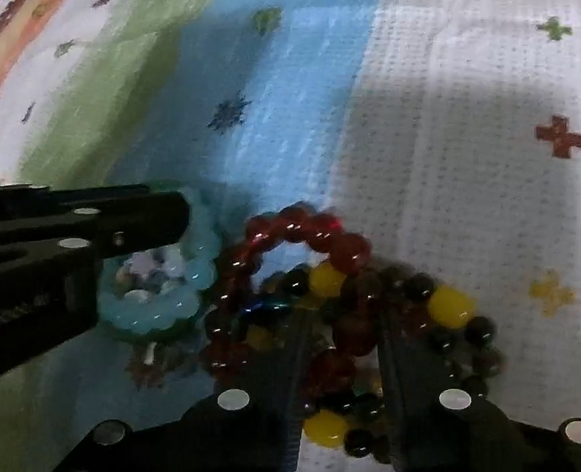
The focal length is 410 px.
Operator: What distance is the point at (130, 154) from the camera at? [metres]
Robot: about 0.198 metres
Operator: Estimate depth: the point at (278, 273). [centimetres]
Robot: about 14.6 centimetres
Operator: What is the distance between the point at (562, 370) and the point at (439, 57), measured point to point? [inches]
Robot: about 5.1 inches
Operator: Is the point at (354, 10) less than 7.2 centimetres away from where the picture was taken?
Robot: no
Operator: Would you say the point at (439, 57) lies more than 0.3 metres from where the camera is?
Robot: no
